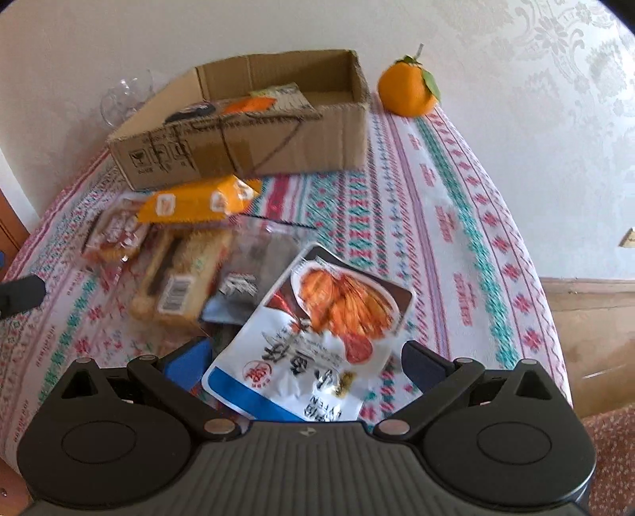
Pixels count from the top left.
estimated depth of the cardboard box located at [254, 134] (centimetres): 21.7
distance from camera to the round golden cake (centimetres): Not in the image.
